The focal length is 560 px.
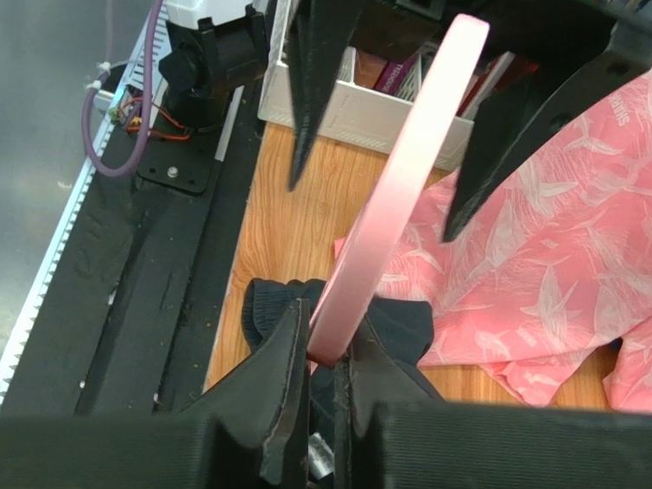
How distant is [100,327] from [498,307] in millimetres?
395

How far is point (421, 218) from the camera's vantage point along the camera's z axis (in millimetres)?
569

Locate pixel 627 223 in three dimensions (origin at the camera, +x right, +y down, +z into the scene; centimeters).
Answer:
(27.7, -1.9, 51.2)

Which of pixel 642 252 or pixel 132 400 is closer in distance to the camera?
pixel 132 400

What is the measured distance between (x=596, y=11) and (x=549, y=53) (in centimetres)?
3.3

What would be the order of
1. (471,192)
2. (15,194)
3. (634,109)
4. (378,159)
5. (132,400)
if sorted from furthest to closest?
(378,159), (15,194), (132,400), (634,109), (471,192)

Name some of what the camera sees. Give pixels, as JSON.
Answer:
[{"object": "shorts", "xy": [272, 307]}, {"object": "pink bar", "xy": [409, 165]}]

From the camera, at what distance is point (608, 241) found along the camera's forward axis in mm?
533

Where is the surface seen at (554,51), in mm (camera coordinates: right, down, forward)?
(96, -81, 234)

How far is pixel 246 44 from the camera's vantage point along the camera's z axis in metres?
0.497

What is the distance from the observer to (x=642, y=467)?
0.032 metres

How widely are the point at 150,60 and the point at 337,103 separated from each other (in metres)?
0.203

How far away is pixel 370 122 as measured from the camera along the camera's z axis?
2.089ft

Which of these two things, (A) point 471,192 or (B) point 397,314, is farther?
(B) point 397,314

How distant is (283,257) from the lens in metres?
0.578

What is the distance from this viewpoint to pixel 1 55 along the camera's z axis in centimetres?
56.9

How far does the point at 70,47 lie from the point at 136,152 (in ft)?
0.509

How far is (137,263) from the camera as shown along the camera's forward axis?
0.521 m
